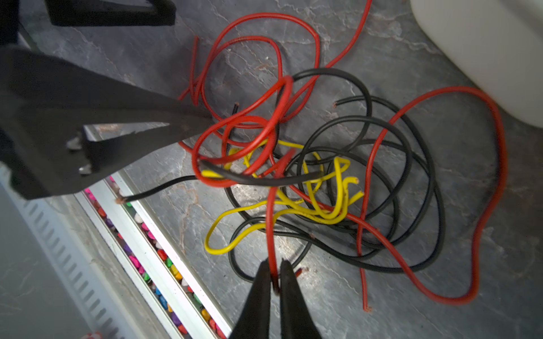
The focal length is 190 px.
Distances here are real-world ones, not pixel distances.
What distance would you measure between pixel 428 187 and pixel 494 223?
5.3 centimetres

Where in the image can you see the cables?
(341, 188)

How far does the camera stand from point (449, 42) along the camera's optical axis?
0.373 ft

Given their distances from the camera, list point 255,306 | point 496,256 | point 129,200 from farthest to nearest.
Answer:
point 129,200 > point 496,256 > point 255,306

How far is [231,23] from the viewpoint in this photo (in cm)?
16.0

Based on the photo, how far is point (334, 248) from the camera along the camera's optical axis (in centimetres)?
14.8

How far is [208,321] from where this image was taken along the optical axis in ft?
0.575

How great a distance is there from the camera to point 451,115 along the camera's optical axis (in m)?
0.131

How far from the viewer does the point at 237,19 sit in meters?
0.157

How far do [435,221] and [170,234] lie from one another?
0.216 metres

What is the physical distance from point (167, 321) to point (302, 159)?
0.647ft

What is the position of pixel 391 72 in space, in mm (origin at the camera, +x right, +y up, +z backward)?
(84, 61, -137)

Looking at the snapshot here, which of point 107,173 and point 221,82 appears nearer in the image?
point 107,173

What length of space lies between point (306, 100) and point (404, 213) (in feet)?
0.349

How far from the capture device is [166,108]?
0.094 meters

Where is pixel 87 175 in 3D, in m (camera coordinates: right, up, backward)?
(-0.093, -0.006, -0.094)

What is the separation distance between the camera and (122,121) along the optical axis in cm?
8.2

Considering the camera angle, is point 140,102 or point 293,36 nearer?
point 140,102
